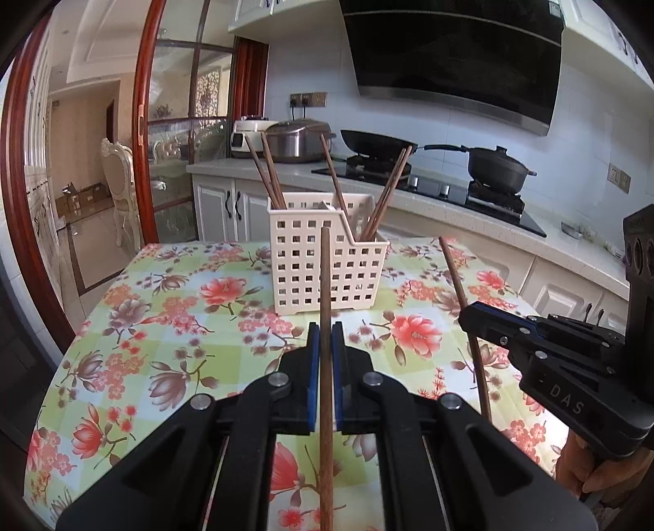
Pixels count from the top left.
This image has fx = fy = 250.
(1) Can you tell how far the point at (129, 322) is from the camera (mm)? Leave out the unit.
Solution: 281
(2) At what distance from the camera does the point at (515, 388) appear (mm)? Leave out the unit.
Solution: 229
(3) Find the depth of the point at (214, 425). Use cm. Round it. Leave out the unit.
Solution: 6
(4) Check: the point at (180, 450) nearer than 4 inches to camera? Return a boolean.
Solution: True
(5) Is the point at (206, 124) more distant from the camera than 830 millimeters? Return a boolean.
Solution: True
